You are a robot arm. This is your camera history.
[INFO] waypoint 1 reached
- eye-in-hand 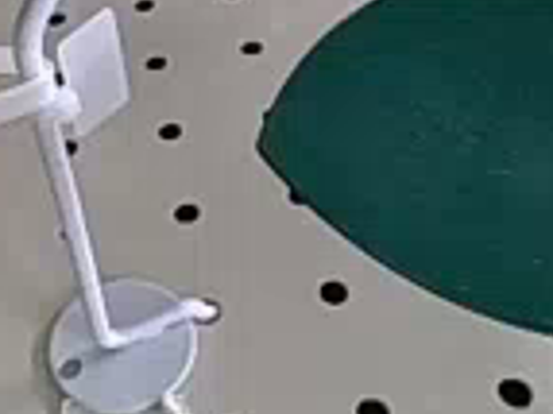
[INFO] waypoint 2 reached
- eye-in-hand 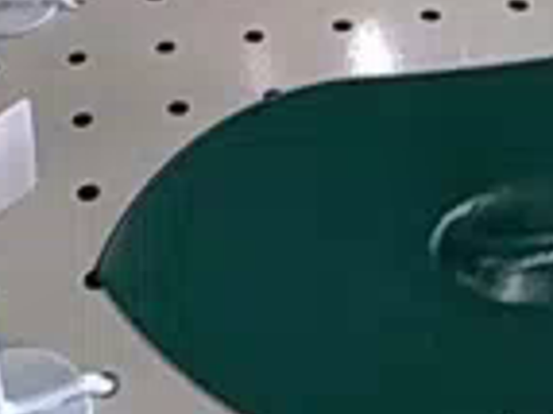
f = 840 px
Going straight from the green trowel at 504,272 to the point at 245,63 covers 16cm.
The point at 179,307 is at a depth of 11cm.
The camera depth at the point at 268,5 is 29cm.
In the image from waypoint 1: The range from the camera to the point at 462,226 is 11cm.
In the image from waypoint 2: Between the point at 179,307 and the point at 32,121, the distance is 15cm.
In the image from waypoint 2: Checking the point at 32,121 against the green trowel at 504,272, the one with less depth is the green trowel at 504,272.
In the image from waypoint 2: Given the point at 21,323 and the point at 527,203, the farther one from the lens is the point at 21,323.
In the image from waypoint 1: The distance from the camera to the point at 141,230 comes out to 21cm.
